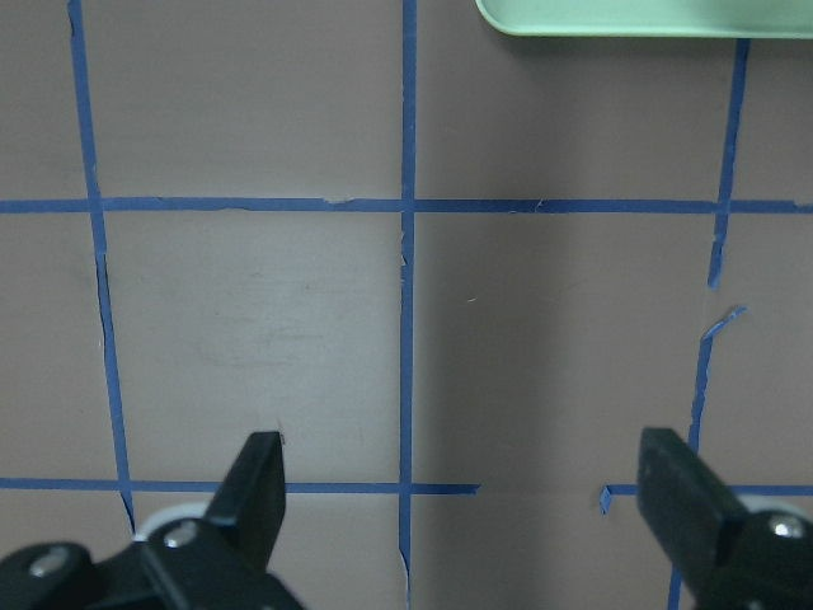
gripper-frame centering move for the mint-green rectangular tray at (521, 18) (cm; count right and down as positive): [5.4, -18.0]
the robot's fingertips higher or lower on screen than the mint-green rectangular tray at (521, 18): lower
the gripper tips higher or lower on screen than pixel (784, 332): lower
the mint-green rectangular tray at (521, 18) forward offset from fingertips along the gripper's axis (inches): 11.8
